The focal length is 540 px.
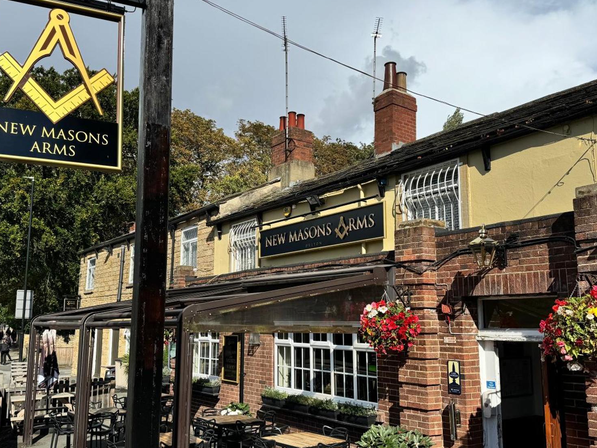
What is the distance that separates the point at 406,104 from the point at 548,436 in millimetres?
8179

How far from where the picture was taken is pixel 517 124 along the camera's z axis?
7229mm

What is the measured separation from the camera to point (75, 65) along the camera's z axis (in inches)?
178

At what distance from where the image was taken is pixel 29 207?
27.3 m

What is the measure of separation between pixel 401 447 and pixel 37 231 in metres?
26.4

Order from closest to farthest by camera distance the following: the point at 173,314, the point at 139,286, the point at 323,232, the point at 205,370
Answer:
the point at 139,286 < the point at 173,314 < the point at 323,232 < the point at 205,370

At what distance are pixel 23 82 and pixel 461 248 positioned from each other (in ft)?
18.1

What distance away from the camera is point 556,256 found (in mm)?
6244

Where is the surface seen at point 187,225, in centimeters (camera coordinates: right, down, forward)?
(-347, 6, 1668)

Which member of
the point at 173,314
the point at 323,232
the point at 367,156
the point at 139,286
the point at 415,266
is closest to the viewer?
the point at 139,286

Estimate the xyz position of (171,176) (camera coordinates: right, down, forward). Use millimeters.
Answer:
(-6880, -2547, 29006)

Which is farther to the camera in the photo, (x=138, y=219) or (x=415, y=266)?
(x=415, y=266)

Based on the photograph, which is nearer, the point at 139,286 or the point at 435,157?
the point at 139,286

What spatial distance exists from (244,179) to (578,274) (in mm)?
26814

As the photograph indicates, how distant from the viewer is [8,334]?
1459 inches

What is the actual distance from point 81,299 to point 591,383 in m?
24.9

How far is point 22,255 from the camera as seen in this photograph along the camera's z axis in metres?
28.0

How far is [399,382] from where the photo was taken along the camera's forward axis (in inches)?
302

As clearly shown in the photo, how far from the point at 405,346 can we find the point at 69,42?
5535mm

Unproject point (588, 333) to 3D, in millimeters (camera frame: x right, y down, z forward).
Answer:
(2749, 1040, 5184)

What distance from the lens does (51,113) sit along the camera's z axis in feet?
13.7

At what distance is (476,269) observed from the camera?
23.3ft

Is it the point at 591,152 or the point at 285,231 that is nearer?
the point at 591,152
